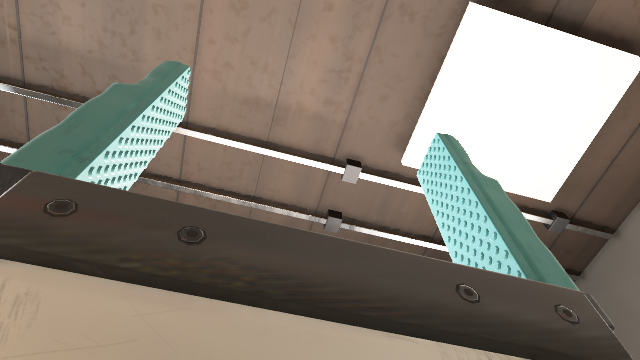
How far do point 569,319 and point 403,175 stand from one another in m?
2.11

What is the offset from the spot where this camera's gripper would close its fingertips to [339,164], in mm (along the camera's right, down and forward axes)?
(105, -55, 1931)

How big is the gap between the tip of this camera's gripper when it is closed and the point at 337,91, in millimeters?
1779

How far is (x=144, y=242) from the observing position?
6.4 centimetres

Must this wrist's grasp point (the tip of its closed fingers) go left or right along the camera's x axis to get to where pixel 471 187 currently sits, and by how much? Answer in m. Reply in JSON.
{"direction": "right", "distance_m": 0.057}

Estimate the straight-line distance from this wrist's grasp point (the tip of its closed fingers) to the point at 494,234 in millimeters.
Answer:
93

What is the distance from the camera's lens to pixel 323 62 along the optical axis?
1.85 metres

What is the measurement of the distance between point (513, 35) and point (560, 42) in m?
0.21

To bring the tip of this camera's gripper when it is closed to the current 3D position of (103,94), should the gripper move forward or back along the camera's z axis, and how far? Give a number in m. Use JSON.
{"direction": "back", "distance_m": 0.058}

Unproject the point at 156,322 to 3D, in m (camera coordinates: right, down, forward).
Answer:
(-0.021, 0.018, 0.052)

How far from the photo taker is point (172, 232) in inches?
2.65

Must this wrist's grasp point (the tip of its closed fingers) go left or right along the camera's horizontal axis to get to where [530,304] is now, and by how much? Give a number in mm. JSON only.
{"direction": "right", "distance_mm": 44}

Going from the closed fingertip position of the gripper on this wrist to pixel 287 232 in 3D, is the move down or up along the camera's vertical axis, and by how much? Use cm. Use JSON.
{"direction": "down", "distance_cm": 3.5}

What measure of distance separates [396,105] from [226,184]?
0.97m

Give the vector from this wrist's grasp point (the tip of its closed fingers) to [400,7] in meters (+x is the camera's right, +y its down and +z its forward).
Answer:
(0.347, -0.709, 1.549)

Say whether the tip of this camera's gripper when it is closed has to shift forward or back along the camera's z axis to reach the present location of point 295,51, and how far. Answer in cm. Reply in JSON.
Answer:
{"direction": "forward", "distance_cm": 163.9}

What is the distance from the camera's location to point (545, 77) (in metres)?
1.80

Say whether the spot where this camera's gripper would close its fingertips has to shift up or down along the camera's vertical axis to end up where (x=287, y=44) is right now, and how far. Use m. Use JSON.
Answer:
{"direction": "up", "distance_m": 0.577}

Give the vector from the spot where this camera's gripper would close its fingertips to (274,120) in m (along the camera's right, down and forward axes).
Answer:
(-0.219, -0.266, 1.806)

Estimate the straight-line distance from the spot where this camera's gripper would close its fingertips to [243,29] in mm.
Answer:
1743
